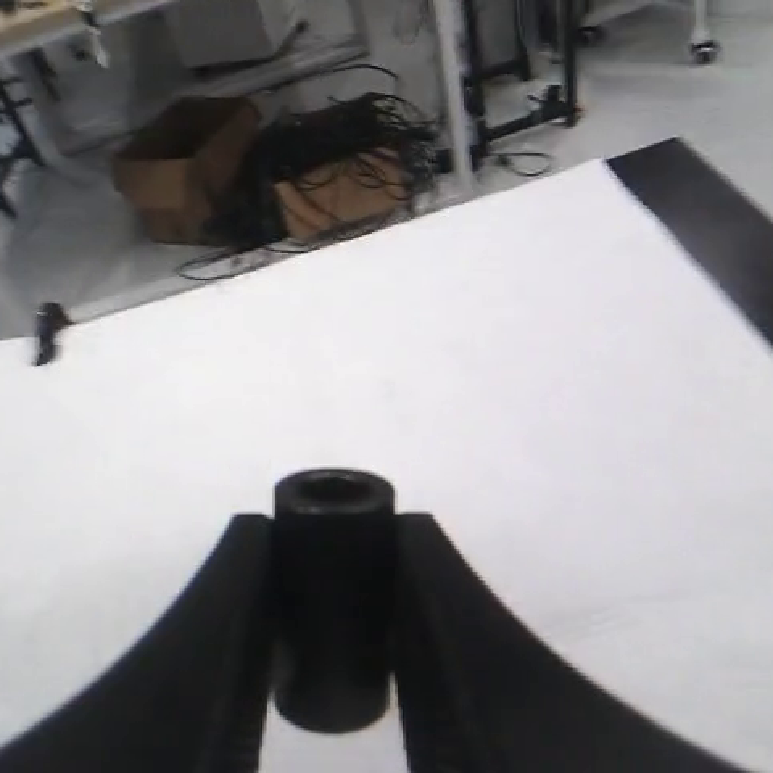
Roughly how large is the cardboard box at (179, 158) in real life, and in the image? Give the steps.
Real size ≈ 41.3 cm
Endpoints: (148, 230), (206, 99)
Size in pixels = √((206 − 148)² + (230 − 99)²) = 143 px
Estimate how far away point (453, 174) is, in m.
2.065
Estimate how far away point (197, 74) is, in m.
3.087
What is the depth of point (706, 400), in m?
0.495
